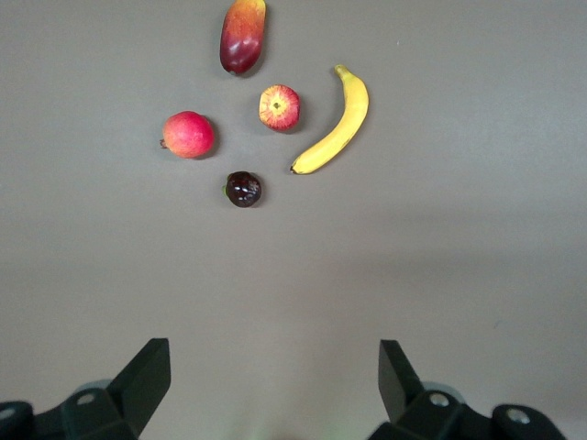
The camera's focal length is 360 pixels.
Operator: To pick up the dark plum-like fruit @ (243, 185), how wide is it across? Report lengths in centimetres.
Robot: 6.1 centimetres.
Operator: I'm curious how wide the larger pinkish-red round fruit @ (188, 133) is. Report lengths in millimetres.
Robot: 78 millimetres.
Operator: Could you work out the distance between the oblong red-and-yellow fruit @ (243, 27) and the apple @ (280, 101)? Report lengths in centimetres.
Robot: 12.6 centimetres.
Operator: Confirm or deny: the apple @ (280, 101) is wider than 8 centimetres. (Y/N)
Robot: N.
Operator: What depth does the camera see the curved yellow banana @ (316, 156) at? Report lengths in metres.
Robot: 0.585 metres.
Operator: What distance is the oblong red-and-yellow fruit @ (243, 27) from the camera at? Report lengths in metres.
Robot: 0.543 metres.
